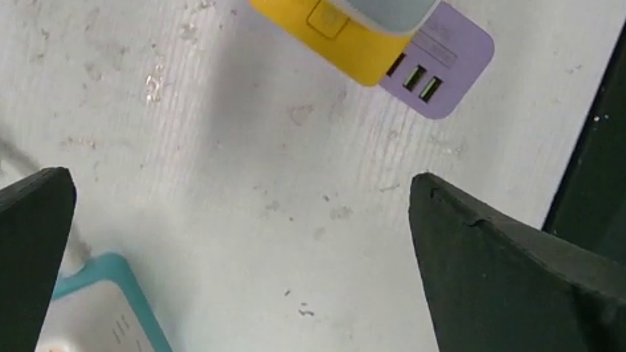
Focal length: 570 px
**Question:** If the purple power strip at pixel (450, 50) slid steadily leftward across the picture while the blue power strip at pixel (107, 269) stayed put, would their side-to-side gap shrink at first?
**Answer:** yes

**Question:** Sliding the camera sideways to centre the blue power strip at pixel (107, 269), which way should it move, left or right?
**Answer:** left

